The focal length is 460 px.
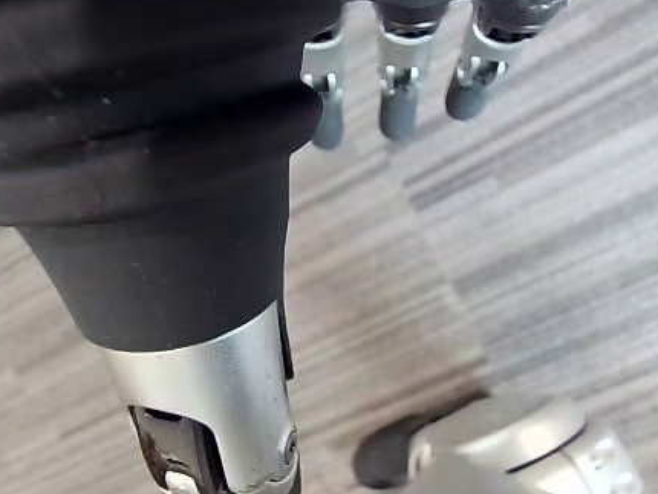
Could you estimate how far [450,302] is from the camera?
604 mm

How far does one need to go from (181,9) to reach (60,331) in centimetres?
87.3

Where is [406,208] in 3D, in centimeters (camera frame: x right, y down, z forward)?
(10.5, -5.3, 63.6)

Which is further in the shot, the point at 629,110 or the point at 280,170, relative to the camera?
the point at 629,110

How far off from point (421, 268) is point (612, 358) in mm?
239

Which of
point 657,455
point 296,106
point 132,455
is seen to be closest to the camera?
point 296,106

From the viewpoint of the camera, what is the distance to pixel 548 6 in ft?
0.336

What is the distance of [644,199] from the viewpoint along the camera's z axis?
1.839ft

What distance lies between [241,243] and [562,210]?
0.601 m

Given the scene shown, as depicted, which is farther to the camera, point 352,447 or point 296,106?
point 352,447

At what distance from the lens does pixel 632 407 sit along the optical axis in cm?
54.0

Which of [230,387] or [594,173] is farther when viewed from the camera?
[594,173]

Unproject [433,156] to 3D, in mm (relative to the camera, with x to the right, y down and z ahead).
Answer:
(143, -124, 634)

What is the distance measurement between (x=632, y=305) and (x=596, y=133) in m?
0.212

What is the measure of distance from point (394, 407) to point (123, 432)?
0.424 meters

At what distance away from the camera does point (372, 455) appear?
23.64 inches

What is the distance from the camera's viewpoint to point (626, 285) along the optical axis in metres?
0.556

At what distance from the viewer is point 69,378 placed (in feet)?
2.494

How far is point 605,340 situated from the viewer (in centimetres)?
55.6

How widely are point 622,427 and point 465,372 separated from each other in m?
0.174

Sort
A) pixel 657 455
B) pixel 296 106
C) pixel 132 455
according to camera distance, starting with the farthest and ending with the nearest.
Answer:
pixel 132 455
pixel 657 455
pixel 296 106

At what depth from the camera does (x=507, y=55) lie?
142mm

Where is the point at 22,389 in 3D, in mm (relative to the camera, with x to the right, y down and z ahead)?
(-529, 245, 787)
